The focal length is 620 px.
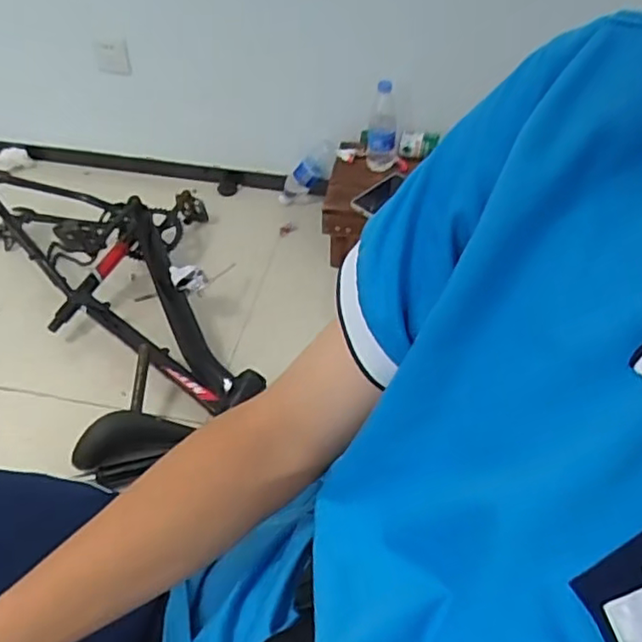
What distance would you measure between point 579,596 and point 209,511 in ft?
0.72

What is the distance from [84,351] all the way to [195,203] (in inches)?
18.47

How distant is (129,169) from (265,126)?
1.427 ft

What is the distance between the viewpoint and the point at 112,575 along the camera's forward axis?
1.175 feet

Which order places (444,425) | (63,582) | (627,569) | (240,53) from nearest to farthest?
1. (627,569)
2. (444,425)
3. (63,582)
4. (240,53)

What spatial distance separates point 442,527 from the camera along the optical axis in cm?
30.1

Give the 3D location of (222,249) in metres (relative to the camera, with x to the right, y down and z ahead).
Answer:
(-0.257, -0.187, 1.599)

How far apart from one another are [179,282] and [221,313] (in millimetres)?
147

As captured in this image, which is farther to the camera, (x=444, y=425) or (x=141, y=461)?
(x=141, y=461)

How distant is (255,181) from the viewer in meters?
1.76

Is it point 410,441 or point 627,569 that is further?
point 410,441

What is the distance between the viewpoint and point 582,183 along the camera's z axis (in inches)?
9.55

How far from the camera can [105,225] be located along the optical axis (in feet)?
4.75

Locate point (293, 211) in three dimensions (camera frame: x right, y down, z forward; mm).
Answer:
(-75, -300, 1676)

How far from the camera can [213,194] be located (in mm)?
1719

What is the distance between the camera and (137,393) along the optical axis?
3.796ft

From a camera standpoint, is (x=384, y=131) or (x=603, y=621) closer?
(x=603, y=621)

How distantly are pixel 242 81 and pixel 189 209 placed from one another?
346 mm

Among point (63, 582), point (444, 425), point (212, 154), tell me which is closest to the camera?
point (444, 425)

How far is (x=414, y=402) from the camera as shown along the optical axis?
305 millimetres

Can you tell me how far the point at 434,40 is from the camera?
59.55 inches

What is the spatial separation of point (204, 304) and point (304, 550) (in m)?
1.05

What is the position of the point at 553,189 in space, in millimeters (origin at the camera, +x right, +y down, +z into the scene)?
(93, -52, 246)
